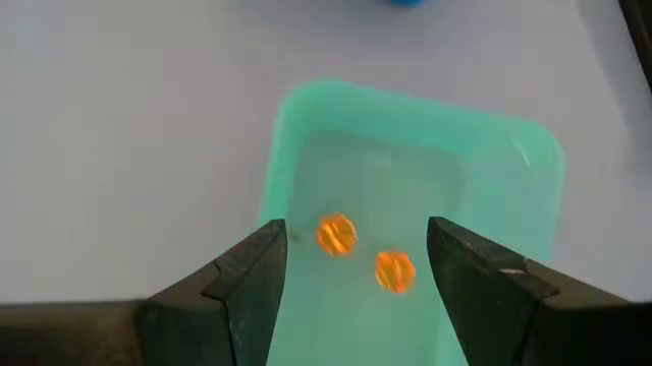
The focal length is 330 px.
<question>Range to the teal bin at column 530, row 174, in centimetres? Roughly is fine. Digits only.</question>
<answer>16</answer>
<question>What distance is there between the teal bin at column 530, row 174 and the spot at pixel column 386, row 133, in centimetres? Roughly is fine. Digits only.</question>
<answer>8</answer>
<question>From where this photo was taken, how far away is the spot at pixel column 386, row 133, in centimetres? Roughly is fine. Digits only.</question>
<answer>20</answer>
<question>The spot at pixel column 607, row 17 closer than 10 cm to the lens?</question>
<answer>nope</answer>
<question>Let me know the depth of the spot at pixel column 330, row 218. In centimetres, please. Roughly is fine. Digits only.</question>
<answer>19</answer>
